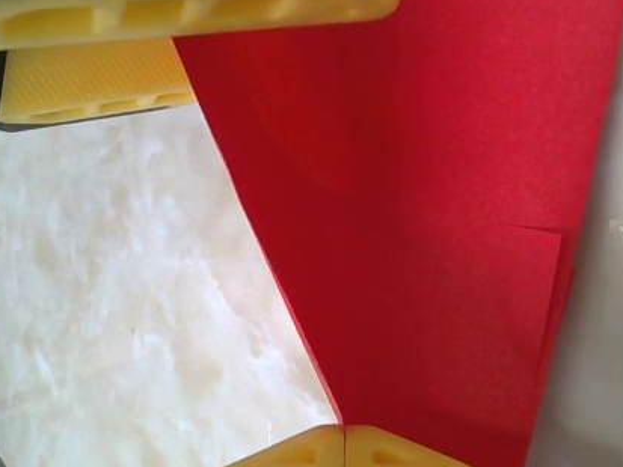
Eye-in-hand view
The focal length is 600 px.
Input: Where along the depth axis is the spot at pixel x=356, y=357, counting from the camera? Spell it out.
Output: Twelve centimetres.
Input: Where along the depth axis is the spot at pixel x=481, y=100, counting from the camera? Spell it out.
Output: Eleven centimetres.
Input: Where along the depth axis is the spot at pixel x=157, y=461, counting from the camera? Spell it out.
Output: Eighteen centimetres.
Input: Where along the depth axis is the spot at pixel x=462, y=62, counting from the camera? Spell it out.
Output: Eleven centimetres.
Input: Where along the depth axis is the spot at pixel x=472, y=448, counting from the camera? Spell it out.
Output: Ten centimetres.
